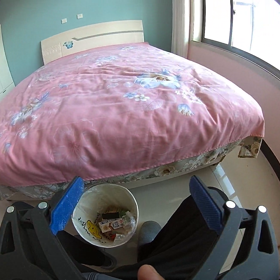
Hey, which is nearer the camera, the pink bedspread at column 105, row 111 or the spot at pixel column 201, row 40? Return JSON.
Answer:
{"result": "pink bedspread at column 105, row 111"}
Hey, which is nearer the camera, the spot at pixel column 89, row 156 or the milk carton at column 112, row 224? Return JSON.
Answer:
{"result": "spot at pixel column 89, row 156"}
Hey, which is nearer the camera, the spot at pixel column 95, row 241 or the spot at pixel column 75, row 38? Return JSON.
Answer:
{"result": "spot at pixel column 95, row 241"}
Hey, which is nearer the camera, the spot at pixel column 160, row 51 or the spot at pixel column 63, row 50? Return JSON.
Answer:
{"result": "spot at pixel column 160, row 51"}
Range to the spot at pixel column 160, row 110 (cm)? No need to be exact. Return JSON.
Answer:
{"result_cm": 37}
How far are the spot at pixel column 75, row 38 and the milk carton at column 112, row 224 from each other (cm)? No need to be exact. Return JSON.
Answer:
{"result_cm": 246}
